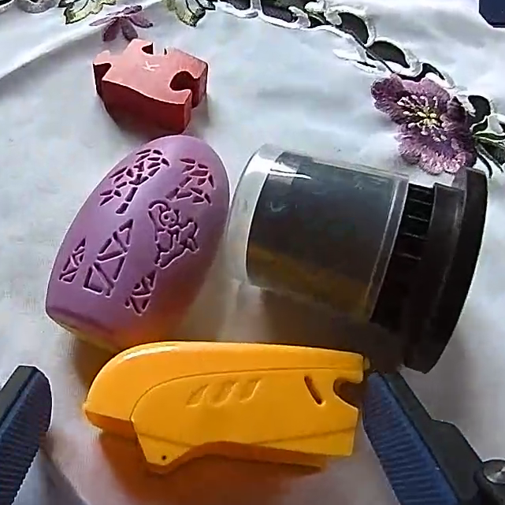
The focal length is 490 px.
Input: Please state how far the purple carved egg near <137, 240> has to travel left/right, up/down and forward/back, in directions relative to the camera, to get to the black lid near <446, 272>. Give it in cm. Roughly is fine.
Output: 7 cm to the right, then 1 cm down, then 2 cm back
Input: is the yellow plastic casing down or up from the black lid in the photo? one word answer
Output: Down
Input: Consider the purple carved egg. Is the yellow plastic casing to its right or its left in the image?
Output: Right
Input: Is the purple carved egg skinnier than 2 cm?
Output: No
